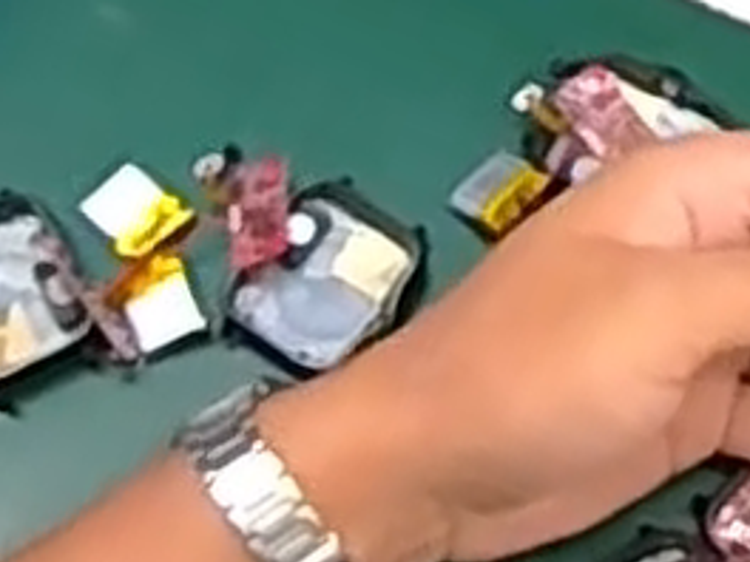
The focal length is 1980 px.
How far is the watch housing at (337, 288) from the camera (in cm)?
48.0
